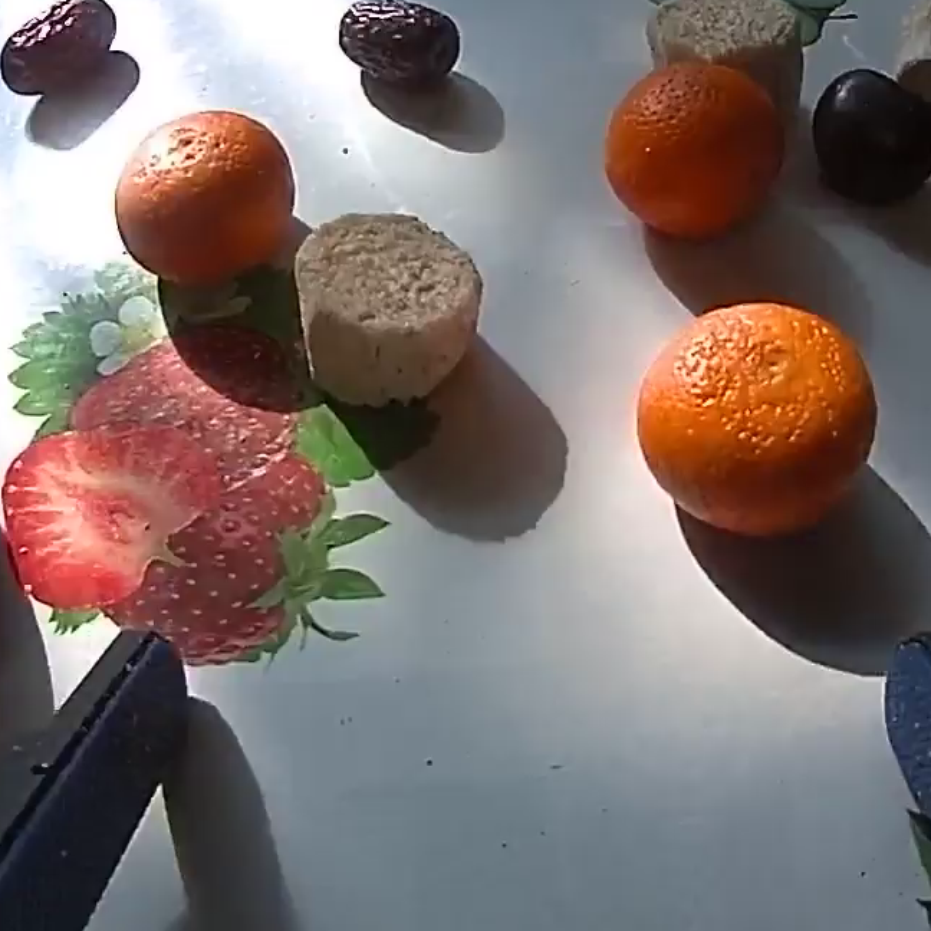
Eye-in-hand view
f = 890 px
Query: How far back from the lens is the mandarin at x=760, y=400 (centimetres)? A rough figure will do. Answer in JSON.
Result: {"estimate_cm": 11}
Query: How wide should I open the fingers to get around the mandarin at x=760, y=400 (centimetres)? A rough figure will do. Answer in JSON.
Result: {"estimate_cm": 3}
